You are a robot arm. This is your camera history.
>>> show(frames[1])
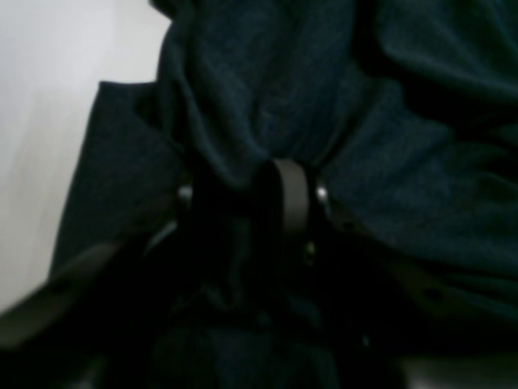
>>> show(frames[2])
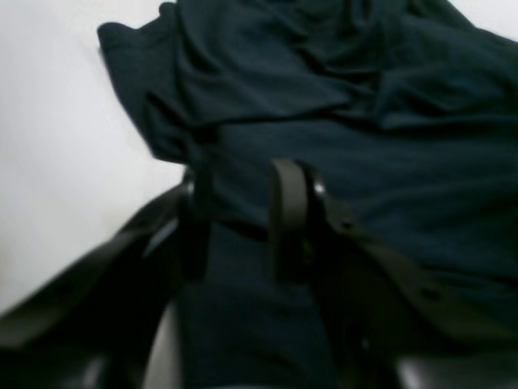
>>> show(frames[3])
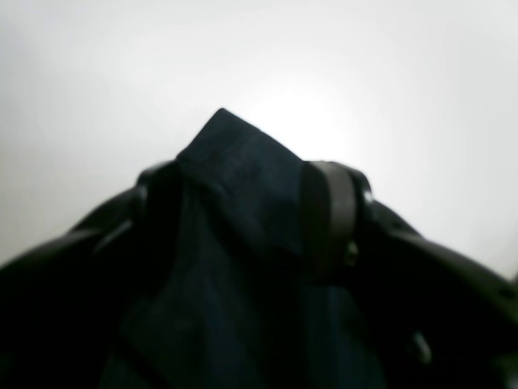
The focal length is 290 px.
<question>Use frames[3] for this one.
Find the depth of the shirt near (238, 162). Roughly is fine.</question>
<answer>0.13 m</answer>
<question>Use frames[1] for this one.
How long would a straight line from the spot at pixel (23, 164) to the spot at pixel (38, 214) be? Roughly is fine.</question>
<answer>0.02 m</answer>
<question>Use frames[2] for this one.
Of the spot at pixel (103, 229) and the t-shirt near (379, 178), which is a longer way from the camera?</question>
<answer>the t-shirt near (379, 178)</answer>
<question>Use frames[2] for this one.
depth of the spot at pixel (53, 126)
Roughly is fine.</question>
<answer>0.20 m</answer>
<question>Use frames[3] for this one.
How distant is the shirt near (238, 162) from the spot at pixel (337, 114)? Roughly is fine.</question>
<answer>0.06 m</answer>
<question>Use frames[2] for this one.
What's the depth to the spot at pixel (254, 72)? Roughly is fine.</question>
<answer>0.24 m</answer>
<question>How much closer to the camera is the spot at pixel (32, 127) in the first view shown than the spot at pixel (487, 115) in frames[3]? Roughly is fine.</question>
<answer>0.06 m</answer>
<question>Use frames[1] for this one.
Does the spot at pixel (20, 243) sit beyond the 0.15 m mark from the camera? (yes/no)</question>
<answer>no</answer>
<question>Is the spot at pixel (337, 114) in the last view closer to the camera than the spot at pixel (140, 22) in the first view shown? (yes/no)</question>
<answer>no</answer>
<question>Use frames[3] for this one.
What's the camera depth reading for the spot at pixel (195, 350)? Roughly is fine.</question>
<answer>0.11 m</answer>
